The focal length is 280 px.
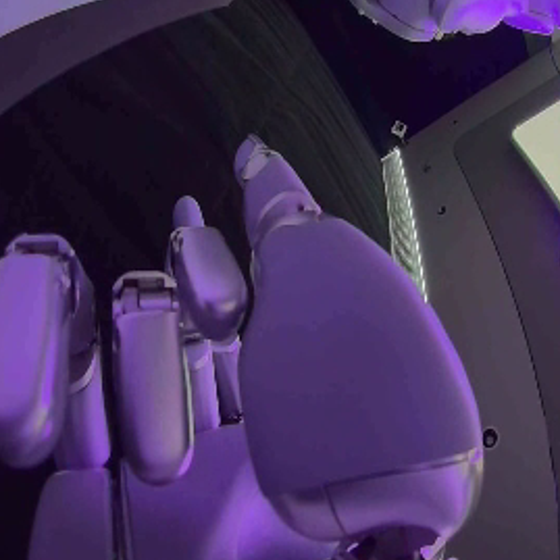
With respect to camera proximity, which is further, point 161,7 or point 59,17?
point 161,7

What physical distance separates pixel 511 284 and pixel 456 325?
1.397 ft

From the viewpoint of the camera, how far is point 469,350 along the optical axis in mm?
1514

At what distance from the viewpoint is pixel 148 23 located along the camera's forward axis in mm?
339

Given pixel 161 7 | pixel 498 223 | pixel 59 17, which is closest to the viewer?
pixel 59 17

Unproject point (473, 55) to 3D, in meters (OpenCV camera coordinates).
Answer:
(2.046, -1.814, 2.132)

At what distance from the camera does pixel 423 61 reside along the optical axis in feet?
7.62

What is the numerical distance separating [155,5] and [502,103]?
3.13 meters

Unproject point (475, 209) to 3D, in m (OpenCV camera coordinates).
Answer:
(1.560, -0.424, 1.892)

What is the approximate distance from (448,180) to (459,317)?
3.694ft

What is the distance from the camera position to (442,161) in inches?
93.62

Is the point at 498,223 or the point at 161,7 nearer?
the point at 161,7

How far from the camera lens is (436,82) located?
7.979 feet

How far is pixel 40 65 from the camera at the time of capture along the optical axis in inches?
7.30

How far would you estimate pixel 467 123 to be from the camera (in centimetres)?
231.4

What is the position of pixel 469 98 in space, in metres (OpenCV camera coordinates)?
(2.128, -1.559, 2.440)

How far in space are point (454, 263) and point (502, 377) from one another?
77.9 centimetres

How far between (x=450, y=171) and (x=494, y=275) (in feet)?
3.37

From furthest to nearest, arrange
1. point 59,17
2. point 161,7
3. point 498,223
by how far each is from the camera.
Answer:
point 498,223
point 161,7
point 59,17

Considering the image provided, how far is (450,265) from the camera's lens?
73.79 inches

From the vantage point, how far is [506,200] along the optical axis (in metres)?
1.70

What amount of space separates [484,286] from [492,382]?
0.54 metres

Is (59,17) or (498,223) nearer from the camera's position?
(59,17)
